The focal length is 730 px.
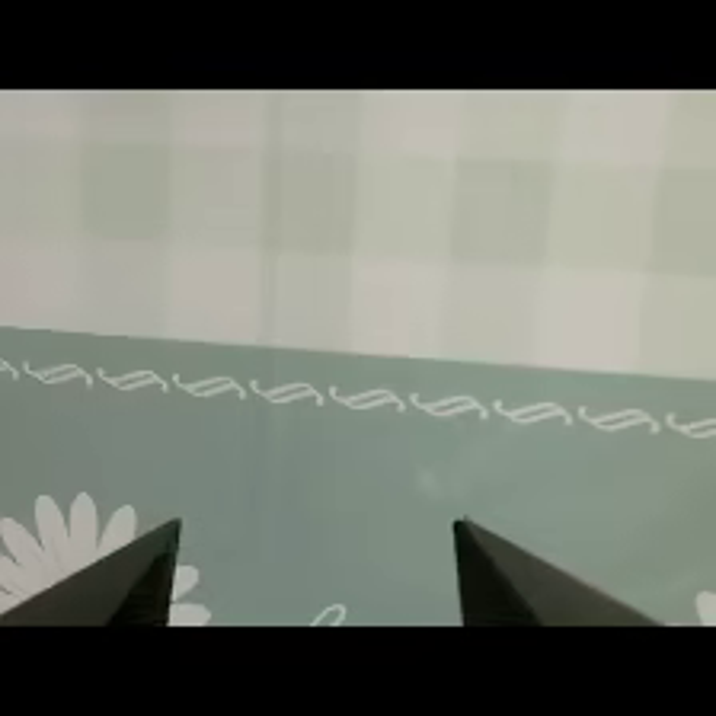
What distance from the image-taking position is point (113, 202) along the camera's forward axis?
0.329 metres

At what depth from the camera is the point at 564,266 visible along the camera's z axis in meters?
0.307

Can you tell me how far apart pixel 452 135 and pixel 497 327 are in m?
0.082

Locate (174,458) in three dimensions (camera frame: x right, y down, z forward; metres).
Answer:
(-0.064, 0.028, 0.341)

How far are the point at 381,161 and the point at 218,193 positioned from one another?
72 mm

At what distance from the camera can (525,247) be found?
30.8 centimetres

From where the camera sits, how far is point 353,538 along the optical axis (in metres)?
0.333

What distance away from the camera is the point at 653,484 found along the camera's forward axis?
0.311 metres

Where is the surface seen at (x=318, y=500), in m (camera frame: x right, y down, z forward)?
(0.003, 0.046, 0.333)

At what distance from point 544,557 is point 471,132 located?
18.4cm

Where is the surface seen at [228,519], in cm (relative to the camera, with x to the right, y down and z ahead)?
(-3.8, 5.6, 34.1)

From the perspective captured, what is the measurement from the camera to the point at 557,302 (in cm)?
30.9

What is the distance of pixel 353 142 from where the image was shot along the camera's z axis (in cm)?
31.0

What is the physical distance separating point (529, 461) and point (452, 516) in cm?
4.1

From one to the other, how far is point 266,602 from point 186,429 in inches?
3.50

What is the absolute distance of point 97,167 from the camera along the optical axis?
32.8cm

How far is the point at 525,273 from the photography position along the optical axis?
12.16 inches

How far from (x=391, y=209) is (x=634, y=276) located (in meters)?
0.104
